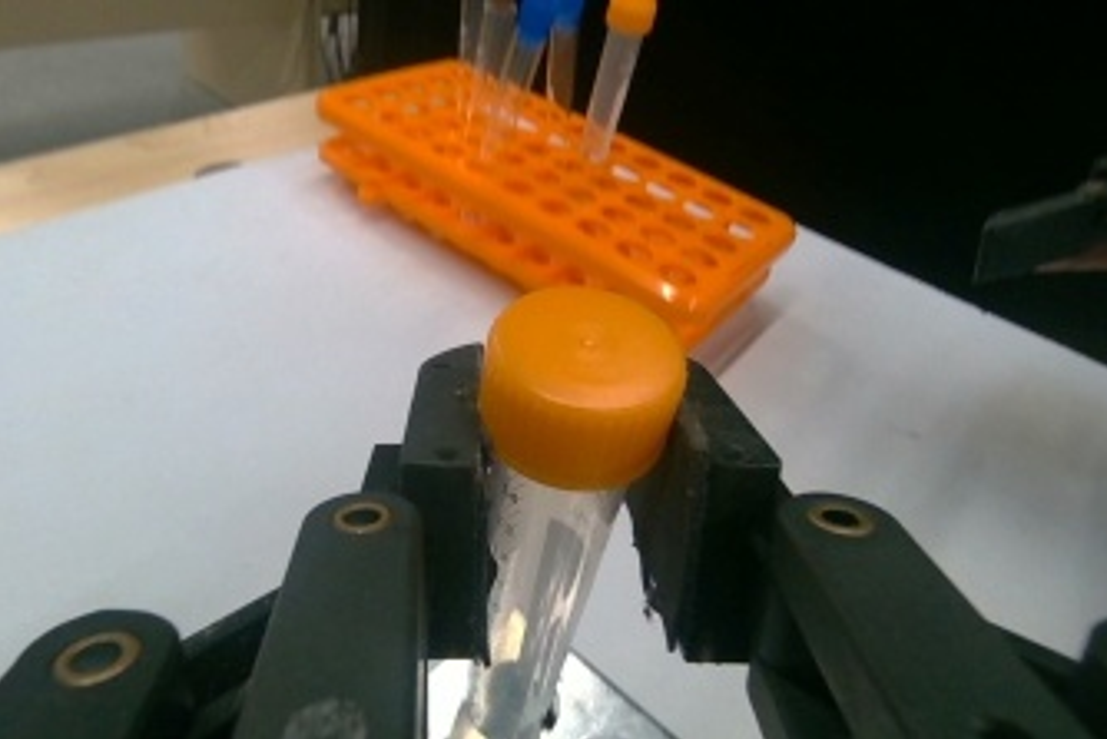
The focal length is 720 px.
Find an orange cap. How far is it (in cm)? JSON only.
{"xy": [584, 356], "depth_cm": 8.7}
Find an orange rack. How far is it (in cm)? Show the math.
Position in the image: (628, 223)
Opposite edges: (324, 95), (747, 294)
Apparent size = √((747 − 324)² + (294 − 95)²) = 467 px
Actual size ≈ 24.4 cm
Distance from the camera = focal length × actual size ÷ apparent size = 720 × 24.4 ÷ 467 = 37.6 cm
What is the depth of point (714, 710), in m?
0.223
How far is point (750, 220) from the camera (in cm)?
36.7
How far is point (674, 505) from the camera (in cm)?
8.5
